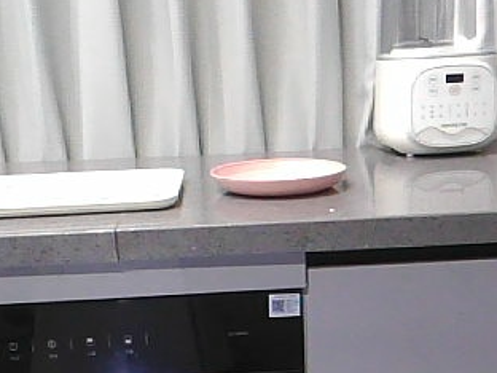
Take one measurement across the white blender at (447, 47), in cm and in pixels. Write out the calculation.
Real span ≈ 19.1 cm
Opposite edges: (379, 47), (493, 47)
Span in pixels = 493 - 379 = 114 px
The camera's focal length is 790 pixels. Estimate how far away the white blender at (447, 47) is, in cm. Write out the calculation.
Distance from the camera = focal length · real span / span in pixels = 790 · 19.1 / 114 = 132.4 cm
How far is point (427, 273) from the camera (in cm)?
96.8
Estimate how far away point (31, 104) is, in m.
1.51
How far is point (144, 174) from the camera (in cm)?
131.7
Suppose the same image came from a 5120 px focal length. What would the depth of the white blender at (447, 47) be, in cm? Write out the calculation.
Distance from the camera = focal length · real span / span in pixels = 5120 · 19.1 / 114 = 857.8 cm
